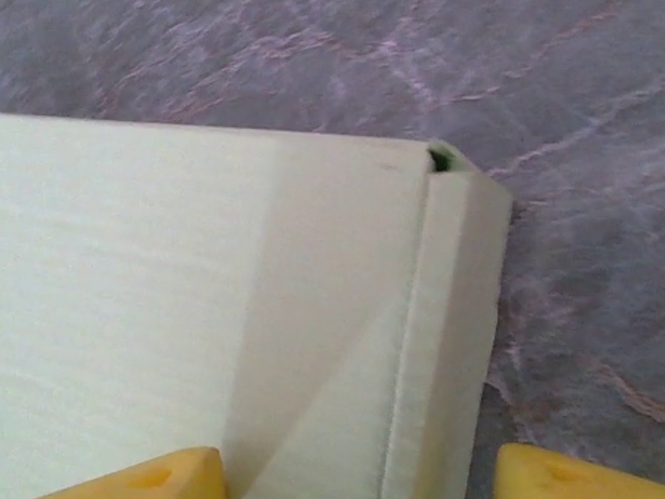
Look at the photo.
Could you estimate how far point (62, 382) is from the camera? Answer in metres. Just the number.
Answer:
0.109
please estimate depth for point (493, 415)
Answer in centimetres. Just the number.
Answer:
11.5
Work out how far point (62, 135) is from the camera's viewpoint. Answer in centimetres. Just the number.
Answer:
11.5
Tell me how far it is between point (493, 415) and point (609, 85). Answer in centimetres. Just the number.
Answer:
6.9
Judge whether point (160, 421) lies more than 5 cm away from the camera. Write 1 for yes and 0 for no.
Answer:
1
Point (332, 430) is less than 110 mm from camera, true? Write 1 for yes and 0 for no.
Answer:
1
